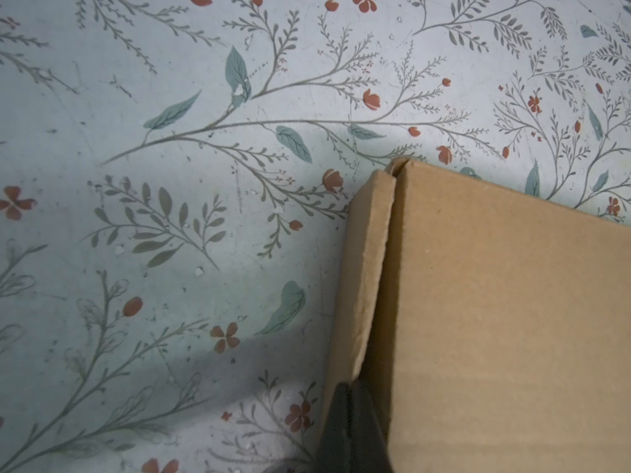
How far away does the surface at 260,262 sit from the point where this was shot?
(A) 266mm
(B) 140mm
(B)
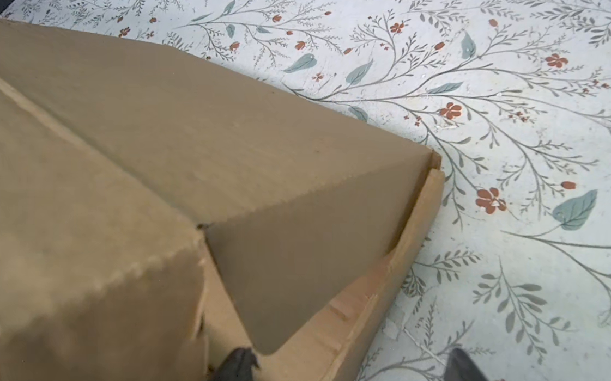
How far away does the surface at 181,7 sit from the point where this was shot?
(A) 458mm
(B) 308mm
(A)
